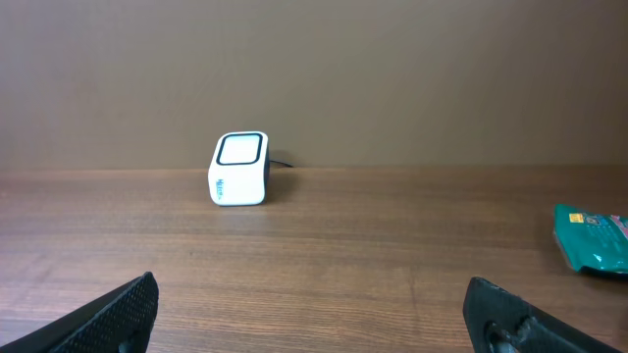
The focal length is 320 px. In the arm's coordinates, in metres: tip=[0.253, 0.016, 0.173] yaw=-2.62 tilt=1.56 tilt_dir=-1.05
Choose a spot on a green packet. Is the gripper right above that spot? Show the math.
Green packet: pixel (592, 234)
Where the gripper would land: below the image
Offset right in the image ~ 0.309 m
Offset up in the image ~ 0.226 m
Image right, in the arm's axes = (cos(yaw), sin(yaw)) = (cos(-2.62), sin(-2.62)) = (-0.867, -0.498)
Image up, in the arm's axes = (-sin(yaw), cos(yaw)) = (0.498, -0.867)
Move = offset right * image right + offset up * image up = 0.309 * (-0.867, -0.498) + 0.226 * (0.498, -0.867) = (-0.155, -0.350) m
Goal = tip + move = (0.253, 0.016) + (-0.155, -0.350) = (0.098, -0.334) m
Distance to move = sqrt((-0.155)**2 + (-0.350)**2) = 0.383 m
Lined up (within 0.02 m)? 0.383 >= 0.02, so no
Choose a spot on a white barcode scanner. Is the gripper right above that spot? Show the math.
White barcode scanner: pixel (240, 163)
Where the gripper would land: below the image
Offset right in the image ~ -0.124 m
Offset up in the image ~ 0.402 m
Image right, in the arm's axes = (cos(yaw), sin(yaw)) = (cos(-2.62), sin(-2.62)) = (-0.867, -0.498)
Image up, in the arm's axes = (-sin(yaw), cos(yaw)) = (0.498, -0.867)
Move = offset right * image right + offset up * image up = -0.124 * (-0.867, -0.498) + 0.402 * (0.498, -0.867) = (0.308, -0.287) m
Goal = tip + move = (0.253, 0.016) + (0.308, -0.287) = (0.561, -0.271) m
Distance to move = sqrt(0.308**2 + (-0.287)**2) = 0.421 m
Lined up (within 0.02 m)? 0.421 >= 0.02, so no
